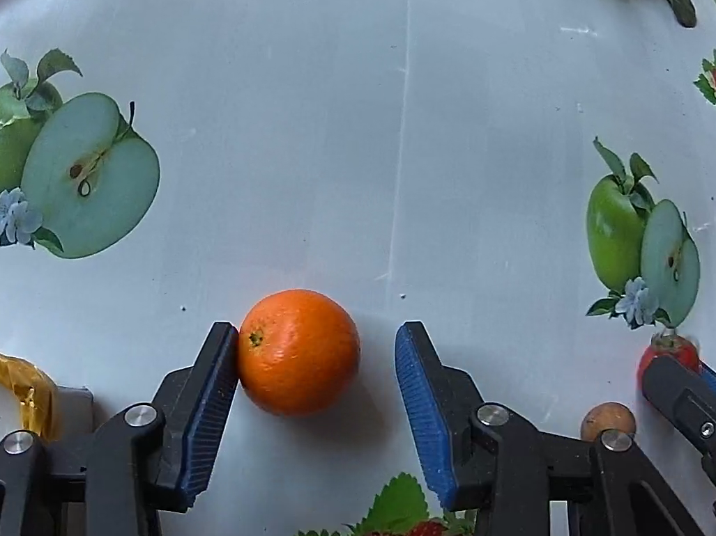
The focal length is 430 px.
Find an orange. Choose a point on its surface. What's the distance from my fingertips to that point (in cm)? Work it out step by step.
Where the fingertips would meet: pixel (317, 334), depth ~ 13.1 cm
Orange: pixel (298, 342), depth ~ 10.7 cm
Forward = object depth - fingertip depth = 10.7 - 13.1 = -2.4 cm
Right of the fingertips ~ -0.5 cm
Down from the fingertips ~ -0.4 cm
Total distance = sqrt(forward**2 + right**2 + down**2) = sqrt((-2.4)**2 + (-0.5)**2 + (-0.4)**2) = 2.5 cm
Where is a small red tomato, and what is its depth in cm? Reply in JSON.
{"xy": [666, 342], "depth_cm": 13.6}
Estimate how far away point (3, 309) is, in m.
0.121
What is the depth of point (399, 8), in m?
0.156
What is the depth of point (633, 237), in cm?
15.1
